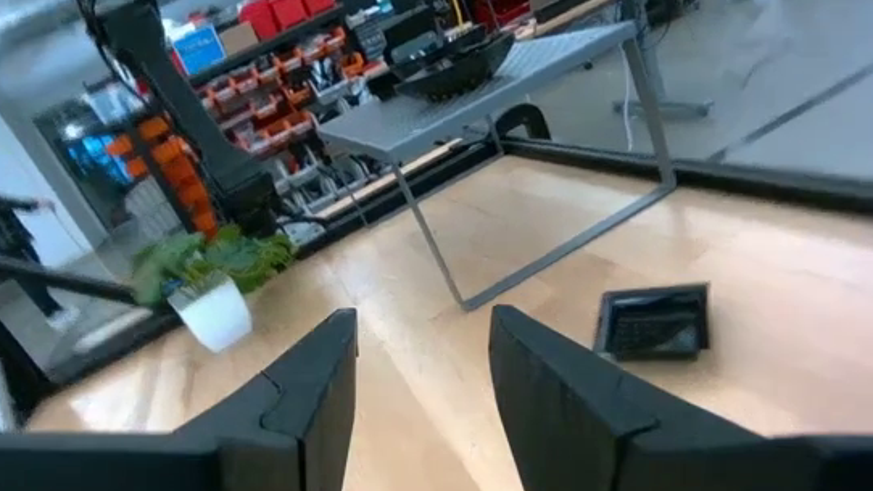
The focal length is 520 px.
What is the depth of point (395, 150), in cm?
39.7
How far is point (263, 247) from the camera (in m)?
0.65
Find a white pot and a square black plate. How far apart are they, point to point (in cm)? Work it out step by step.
White pot: at (213, 313), depth ≈ 56.3 cm
Square black plate: at (653, 321), depth ≈ 32.5 cm
Gap in the image plane ≈ 34.8 cm
Depth gap = 56.3 - 32.5 = 23.8 cm
Straight-line distance = sqrt(gap in the image plane^2 + depth gap^2) = sqrt(34.8^2 + 23.8^2) = 42.2 cm
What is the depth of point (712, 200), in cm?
42.6
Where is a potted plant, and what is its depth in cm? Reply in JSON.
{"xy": [195, 272], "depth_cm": 56.4}
